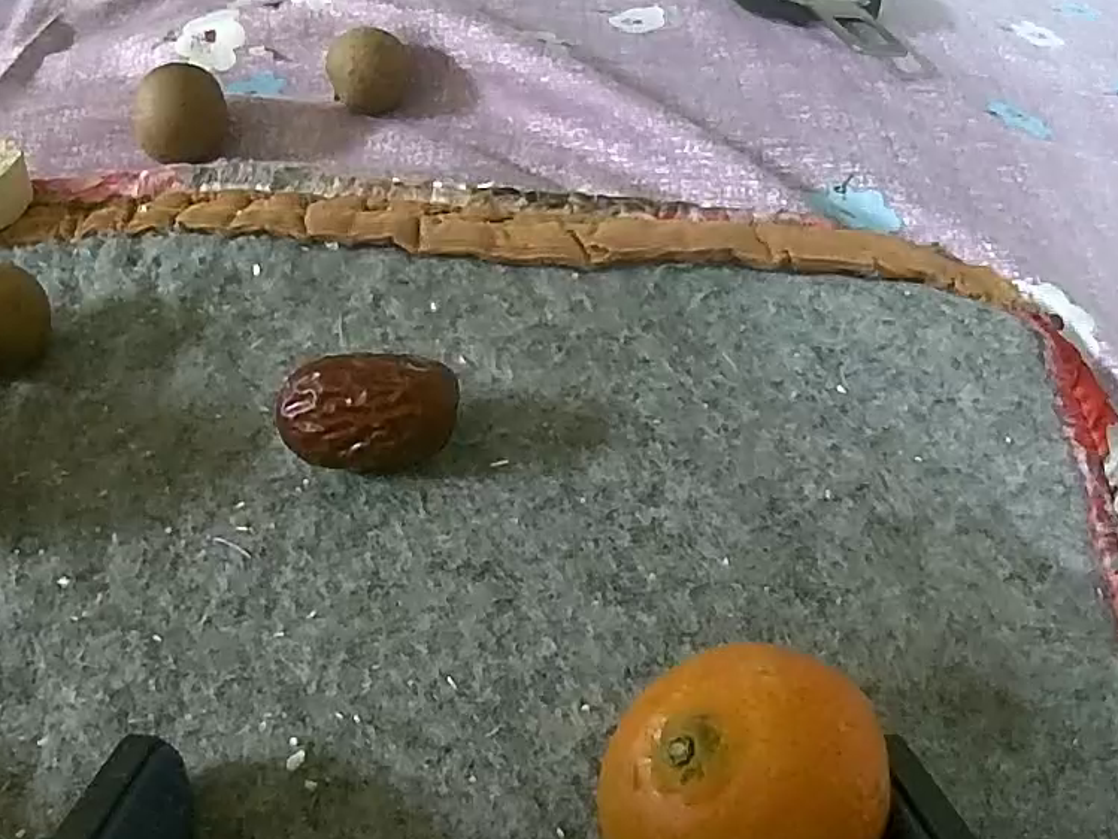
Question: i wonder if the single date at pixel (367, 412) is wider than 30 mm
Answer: No

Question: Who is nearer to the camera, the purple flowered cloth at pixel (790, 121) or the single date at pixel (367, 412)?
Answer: The single date

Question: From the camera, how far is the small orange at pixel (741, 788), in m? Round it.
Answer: Around 0.09 m

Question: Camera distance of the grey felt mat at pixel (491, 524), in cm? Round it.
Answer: Around 14 cm

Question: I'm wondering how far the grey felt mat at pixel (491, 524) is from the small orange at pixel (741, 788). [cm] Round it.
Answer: Around 6 cm

